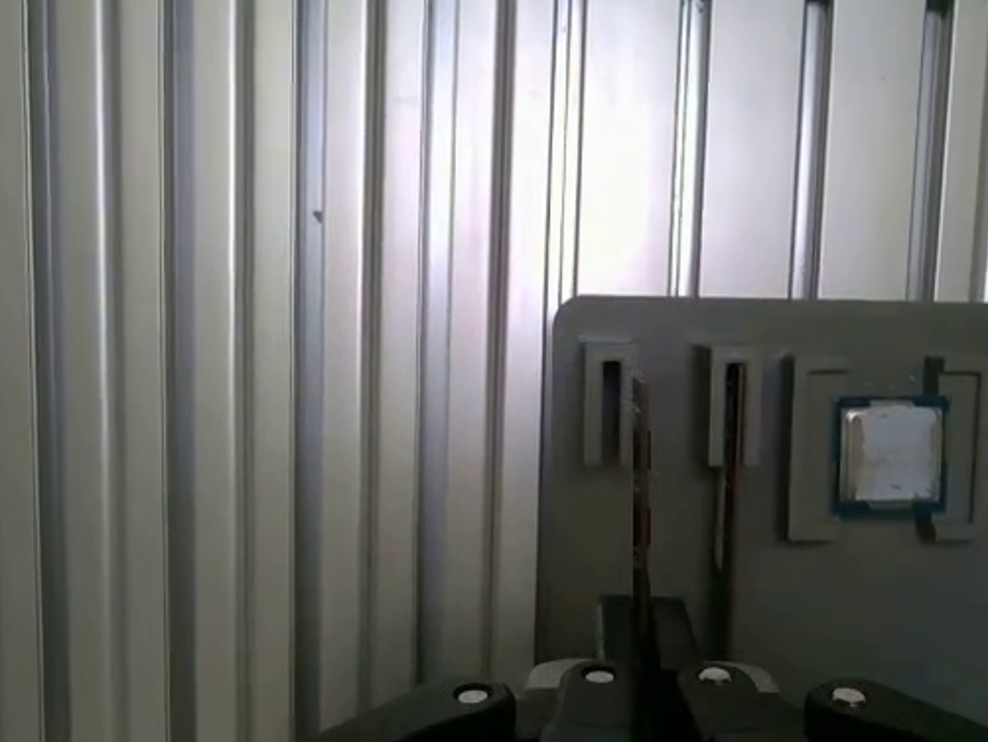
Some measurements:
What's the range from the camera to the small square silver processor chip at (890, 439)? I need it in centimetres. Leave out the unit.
23.6
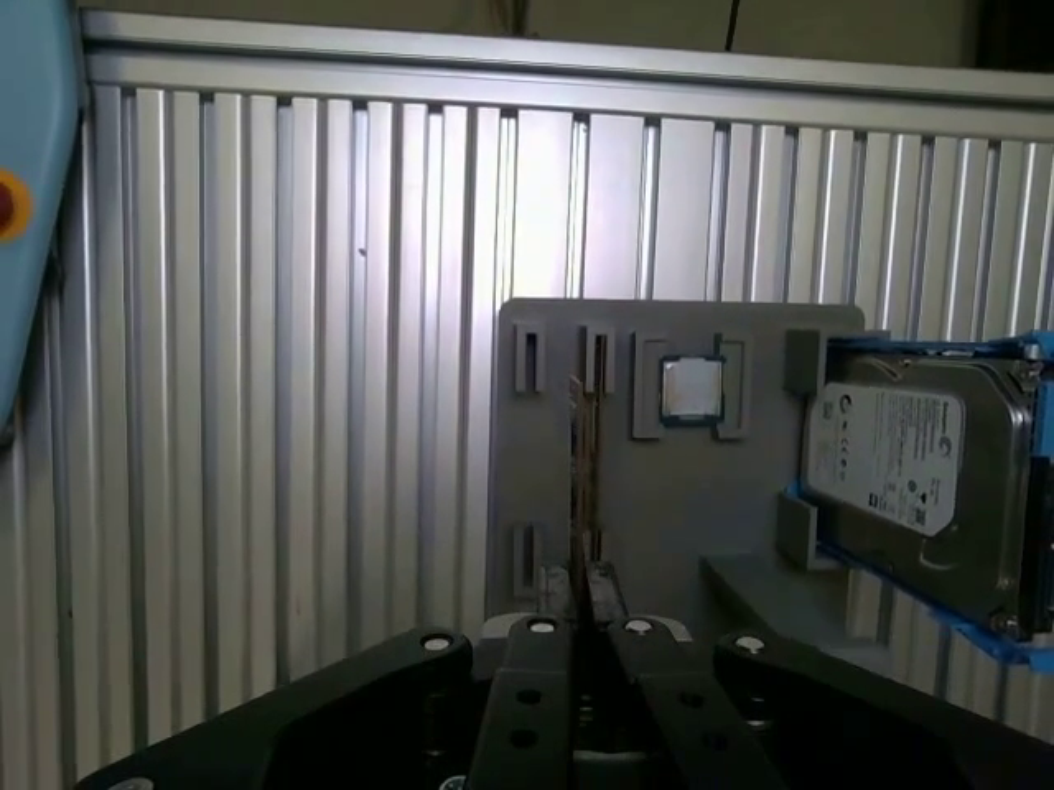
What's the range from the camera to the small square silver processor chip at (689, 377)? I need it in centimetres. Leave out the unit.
34.6
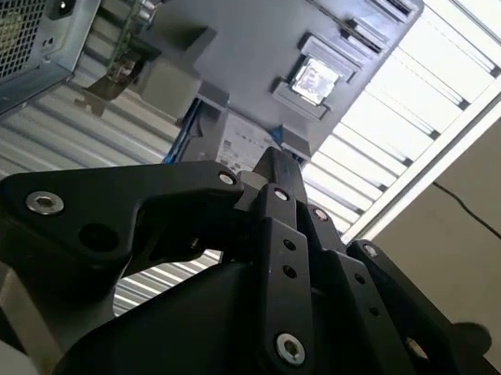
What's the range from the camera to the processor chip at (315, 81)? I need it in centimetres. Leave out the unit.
33.4
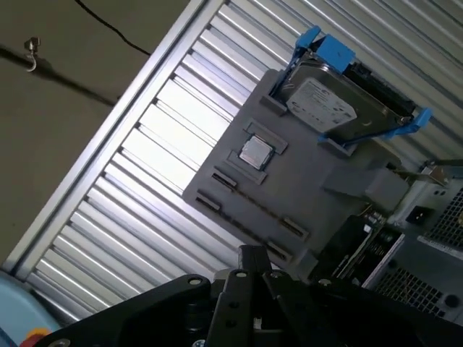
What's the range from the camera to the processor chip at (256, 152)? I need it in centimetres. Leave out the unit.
35.7
